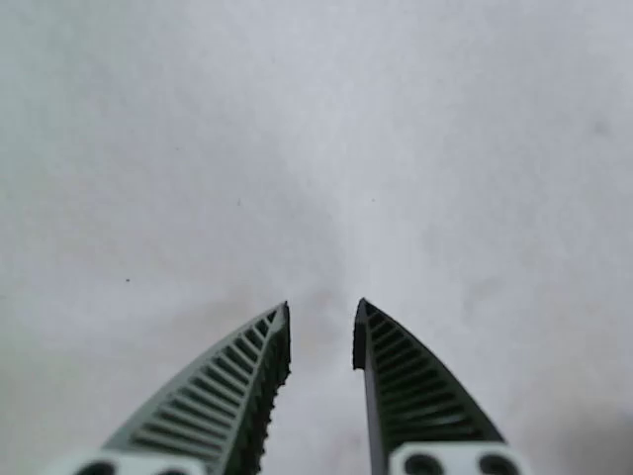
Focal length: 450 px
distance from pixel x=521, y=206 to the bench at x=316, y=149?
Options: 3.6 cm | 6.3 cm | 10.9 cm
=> 6.3 cm
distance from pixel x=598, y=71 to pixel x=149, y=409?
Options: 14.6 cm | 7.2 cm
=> 14.6 cm
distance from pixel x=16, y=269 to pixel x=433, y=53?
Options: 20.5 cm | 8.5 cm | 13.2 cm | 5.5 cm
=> 13.2 cm
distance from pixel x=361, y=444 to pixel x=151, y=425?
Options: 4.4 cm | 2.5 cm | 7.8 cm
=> 7.8 cm
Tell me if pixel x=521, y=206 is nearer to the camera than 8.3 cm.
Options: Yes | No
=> No
